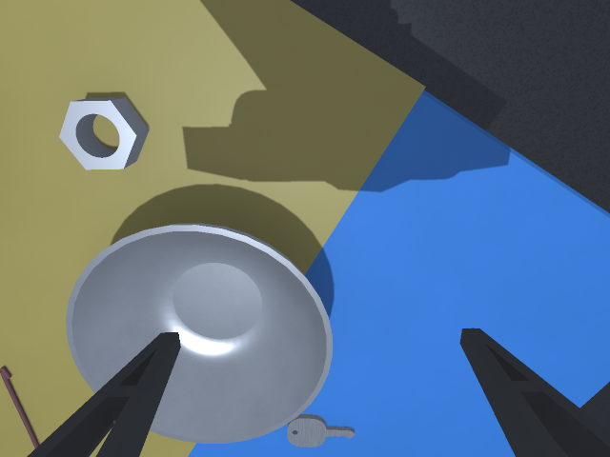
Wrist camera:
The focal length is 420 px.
Question: depth check: the key at pixel (313, 430) vs the nut at pixel (86, 137), which is farther
Answer: Of the key at pixel (313, 430) and the nut at pixel (86, 137), the one with the larger depth is the key.

Question: Is the bowl at pixel (220, 321) at less than 41 centimetres from the camera? True or false?
Answer: True

Question: Checking: how far is point (361, 318) from my camera right now? (in centimeters) Round it.
Answer: The depth of point (361, 318) is 25 centimetres.

Question: Depth reading at point (523, 160)? (in centimeters) Round it.
Answer: The scene depth at point (523, 160) is 22 centimetres.

Question: Is distance camera to point (347, 79) smaller than 37 centimetres? True or false?
Answer: True

Question: What's the distance to point (295, 86) from the camera position? (in centimeters) Round it.
Answer: Point (295, 86) has a depth from the camera of 20 centimetres.

Question: The bowl at pixel (220, 321) to the nut at pixel (86, 137), how far? (in centimeters) Round it.
Answer: The straight-line distance between the bowl at pixel (220, 321) and the nut at pixel (86, 137) is 12 centimetres.

